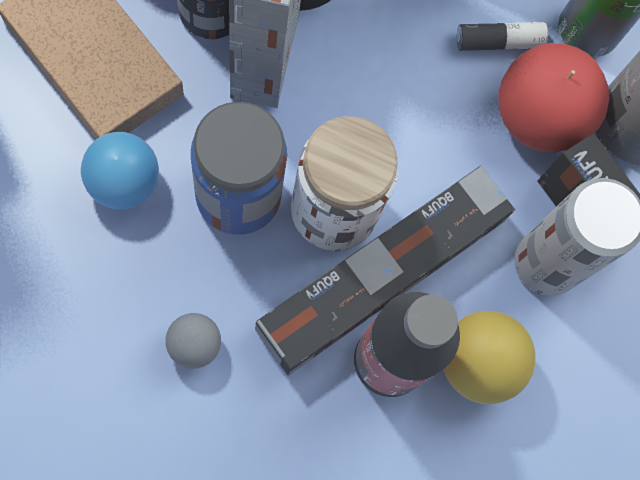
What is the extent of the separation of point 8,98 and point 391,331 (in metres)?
0.365

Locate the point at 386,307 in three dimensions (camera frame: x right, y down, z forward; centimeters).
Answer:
(4.2, 4.3, 64.4)

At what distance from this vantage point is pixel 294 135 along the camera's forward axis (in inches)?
31.32

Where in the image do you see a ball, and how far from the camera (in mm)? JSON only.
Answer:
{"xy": [119, 170], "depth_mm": 719}

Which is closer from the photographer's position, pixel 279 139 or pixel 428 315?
pixel 428 315

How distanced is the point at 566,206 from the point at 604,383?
0.175 meters

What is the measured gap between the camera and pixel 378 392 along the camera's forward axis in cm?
73.9

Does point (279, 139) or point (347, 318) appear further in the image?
point (347, 318)

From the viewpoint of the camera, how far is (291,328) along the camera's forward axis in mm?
720

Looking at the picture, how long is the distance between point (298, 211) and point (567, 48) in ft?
0.774

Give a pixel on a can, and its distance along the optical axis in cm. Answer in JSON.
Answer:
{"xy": [579, 237], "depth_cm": 65.3}

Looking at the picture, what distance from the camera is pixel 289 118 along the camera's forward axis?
79.9 cm

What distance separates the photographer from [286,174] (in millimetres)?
787

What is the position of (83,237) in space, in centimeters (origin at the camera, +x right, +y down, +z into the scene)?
(-17.7, -0.2, 76.1)

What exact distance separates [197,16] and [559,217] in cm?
31.2

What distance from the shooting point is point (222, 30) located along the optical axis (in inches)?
31.28

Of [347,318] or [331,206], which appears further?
[347,318]

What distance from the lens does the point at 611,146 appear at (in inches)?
31.57

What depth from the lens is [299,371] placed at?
748 mm
